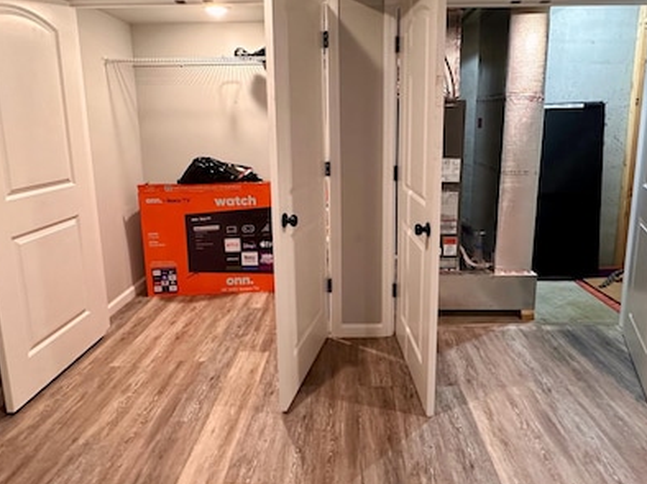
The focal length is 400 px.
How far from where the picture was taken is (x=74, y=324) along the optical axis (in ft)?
7.70

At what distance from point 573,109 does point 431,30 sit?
2.41 m

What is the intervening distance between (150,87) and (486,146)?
8.87 feet

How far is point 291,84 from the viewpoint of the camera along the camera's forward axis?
166cm

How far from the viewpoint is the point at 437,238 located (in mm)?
1643

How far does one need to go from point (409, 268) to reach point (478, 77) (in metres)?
1.56

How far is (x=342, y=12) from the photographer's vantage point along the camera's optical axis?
2.03m

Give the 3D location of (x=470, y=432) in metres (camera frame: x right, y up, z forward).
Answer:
(0.64, -0.80, 1.81)

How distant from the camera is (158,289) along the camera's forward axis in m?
3.23

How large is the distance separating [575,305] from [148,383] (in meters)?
2.86

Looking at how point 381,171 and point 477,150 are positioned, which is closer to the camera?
point 381,171

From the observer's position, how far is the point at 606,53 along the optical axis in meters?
3.09

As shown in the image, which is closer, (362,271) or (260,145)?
(362,271)

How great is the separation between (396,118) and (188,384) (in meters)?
1.80

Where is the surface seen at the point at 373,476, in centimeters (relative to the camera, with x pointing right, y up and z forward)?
(20, -87, 163)

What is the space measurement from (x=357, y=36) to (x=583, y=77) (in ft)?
7.76

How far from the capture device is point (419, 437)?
1.80 meters

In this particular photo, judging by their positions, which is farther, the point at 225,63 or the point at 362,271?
the point at 225,63

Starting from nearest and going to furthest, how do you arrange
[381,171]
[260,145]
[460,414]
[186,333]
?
1. [460,414]
2. [381,171]
3. [186,333]
4. [260,145]

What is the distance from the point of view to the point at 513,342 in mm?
2464

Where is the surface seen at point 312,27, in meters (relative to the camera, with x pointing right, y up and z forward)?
(-0.05, 1.08, 1.85)

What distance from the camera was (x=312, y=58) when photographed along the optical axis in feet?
6.21

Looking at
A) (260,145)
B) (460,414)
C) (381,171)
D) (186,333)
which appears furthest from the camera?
(260,145)
